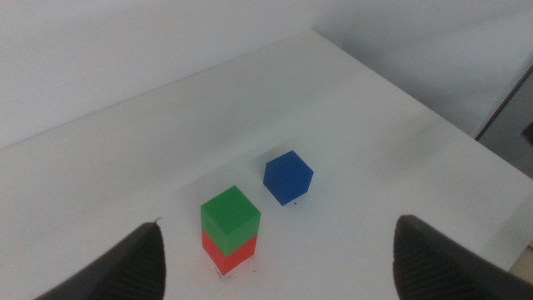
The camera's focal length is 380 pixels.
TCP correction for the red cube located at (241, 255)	3.5 cm left, 22.7 cm down
